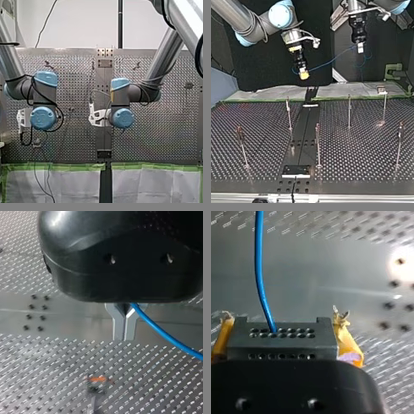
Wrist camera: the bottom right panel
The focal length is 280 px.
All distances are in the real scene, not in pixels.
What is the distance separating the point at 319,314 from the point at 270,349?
31.0cm

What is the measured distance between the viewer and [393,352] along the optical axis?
0.439 m

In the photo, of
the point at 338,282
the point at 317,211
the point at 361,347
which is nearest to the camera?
the point at 317,211

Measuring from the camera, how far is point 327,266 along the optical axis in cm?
39.9

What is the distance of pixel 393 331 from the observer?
0.430 m

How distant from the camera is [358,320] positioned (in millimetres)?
423

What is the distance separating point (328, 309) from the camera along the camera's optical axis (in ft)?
1.365

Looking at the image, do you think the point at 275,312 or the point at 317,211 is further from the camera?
the point at 275,312

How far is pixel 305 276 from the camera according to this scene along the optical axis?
401 mm

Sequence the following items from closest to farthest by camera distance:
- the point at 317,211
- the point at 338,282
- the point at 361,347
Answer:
the point at 317,211 < the point at 338,282 < the point at 361,347

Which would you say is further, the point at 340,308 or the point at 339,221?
the point at 340,308

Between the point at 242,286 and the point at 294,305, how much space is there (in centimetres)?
7.8

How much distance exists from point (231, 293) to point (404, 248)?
9.67 inches

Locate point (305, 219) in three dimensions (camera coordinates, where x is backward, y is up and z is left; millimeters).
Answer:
(-380, 124, 10)

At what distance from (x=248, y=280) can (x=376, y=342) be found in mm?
208

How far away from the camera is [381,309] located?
420 millimetres

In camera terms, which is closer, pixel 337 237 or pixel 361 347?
pixel 337 237

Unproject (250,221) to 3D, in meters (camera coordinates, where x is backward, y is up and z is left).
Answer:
(-0.376, 0.122, 0.083)

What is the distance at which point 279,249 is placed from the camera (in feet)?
1.277

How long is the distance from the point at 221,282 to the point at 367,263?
0.205 m

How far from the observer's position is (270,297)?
0.406 meters

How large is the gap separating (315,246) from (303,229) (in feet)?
0.093

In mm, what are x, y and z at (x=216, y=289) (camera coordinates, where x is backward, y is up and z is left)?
(-398, 33, 138)
